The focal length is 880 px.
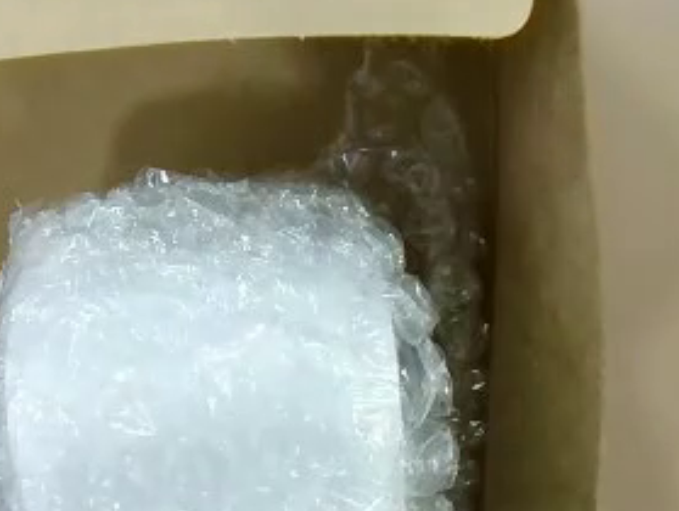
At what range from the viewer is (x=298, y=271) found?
0.331 feet

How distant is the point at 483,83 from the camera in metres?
0.187

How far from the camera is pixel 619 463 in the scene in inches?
7.98

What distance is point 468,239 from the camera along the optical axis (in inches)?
7.00

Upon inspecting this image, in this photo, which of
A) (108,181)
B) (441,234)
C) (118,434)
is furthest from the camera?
(108,181)

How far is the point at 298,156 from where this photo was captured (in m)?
0.190

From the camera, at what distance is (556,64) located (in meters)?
0.114

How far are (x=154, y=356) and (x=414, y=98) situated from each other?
9.8 centimetres

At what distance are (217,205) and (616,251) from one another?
4.51 inches

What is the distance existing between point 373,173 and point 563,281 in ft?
0.200

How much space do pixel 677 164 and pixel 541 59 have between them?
82 millimetres

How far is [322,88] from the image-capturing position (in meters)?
0.187

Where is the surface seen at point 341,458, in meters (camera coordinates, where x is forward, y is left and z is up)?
(0.097, 0.000, -0.023)

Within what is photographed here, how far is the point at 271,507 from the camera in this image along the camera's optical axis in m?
0.096

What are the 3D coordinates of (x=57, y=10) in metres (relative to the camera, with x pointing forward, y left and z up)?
(0.100, 0.033, 0.030)

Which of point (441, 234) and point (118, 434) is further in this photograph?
point (441, 234)

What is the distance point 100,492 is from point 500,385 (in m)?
0.099

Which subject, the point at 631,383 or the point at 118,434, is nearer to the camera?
the point at 118,434

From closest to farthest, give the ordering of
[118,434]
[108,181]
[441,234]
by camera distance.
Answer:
[118,434] < [441,234] < [108,181]

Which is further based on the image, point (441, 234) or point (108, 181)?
point (108, 181)

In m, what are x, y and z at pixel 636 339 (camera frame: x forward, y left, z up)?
(0.197, -0.069, -0.018)

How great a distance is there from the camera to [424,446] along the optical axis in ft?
0.332

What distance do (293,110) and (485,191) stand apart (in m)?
0.044
